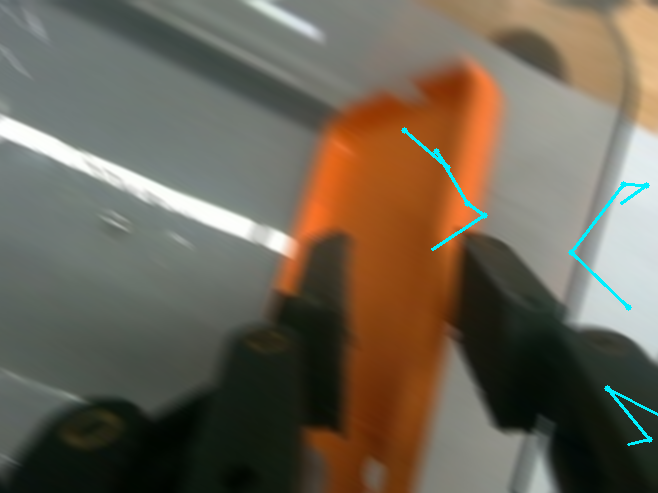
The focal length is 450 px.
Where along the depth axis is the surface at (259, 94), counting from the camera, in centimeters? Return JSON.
{"estimate_cm": 18.6}
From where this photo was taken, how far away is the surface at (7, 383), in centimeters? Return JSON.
{"estimate_cm": 15.6}
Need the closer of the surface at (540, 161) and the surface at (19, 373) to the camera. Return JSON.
{"estimate": "surface at (19, 373)"}
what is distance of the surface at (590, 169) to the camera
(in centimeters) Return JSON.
{"estimate_cm": 20.8}
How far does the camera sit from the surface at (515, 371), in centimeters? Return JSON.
{"estimate_cm": 7.2}
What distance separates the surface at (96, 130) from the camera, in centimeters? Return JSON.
{"estimate_cm": 17.4}
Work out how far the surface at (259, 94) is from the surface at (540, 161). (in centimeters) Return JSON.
{"estimate_cm": 13.0}
